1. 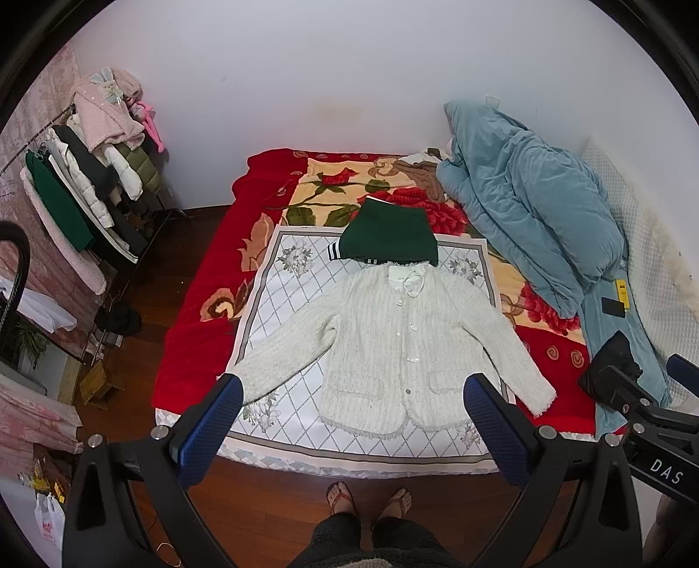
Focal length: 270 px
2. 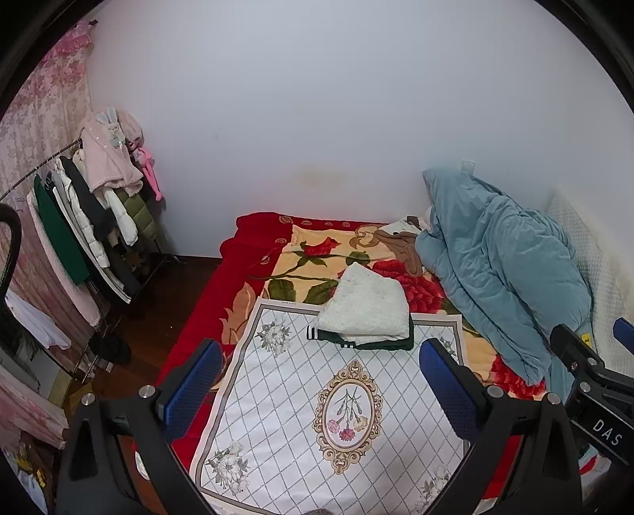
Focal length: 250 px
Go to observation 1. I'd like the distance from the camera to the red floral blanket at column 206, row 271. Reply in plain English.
It's about 83.9 centimeters away.
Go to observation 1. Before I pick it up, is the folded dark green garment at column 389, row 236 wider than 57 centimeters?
No
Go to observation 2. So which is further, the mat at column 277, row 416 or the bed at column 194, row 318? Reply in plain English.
The more distant is the bed.
